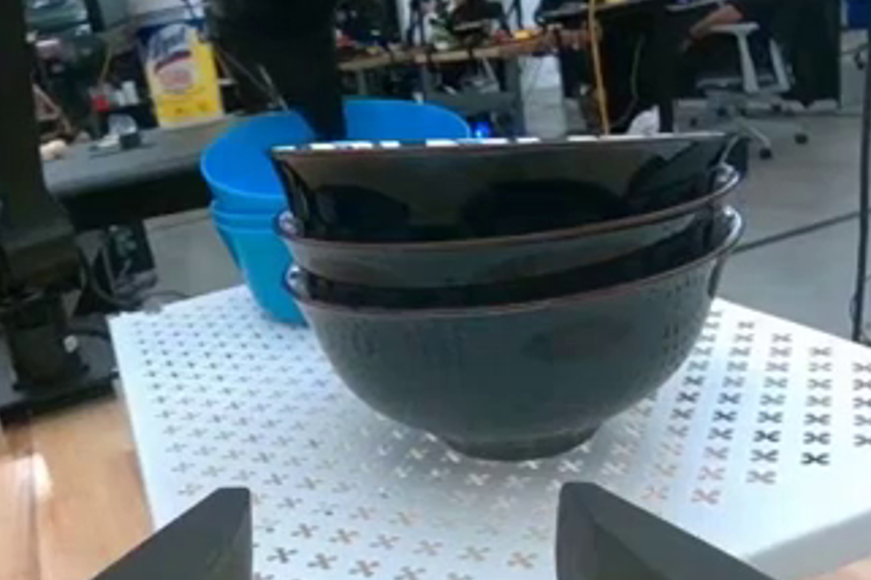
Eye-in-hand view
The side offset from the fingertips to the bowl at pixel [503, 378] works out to 2.9 centimetres right.
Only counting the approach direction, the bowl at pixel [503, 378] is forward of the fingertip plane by 9.0 centimetres.
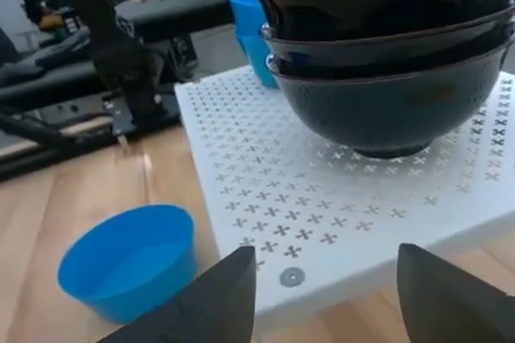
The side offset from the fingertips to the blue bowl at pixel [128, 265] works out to 17.2 centimetres left.
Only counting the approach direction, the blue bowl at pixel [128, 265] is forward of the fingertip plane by 25.3 centimetres.
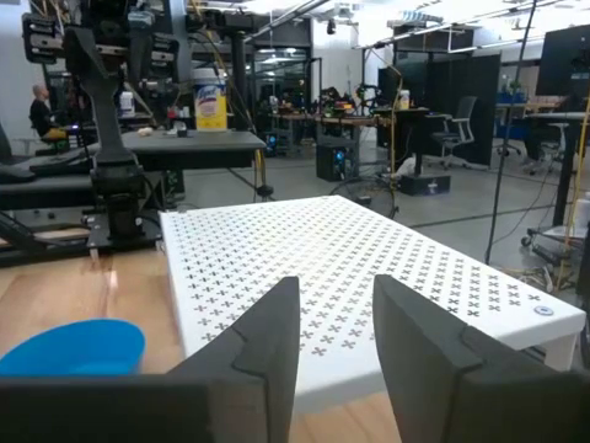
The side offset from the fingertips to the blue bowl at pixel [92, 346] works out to 22.0 centimetres left.
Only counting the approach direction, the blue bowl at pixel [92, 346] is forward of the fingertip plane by 23.1 centimetres.
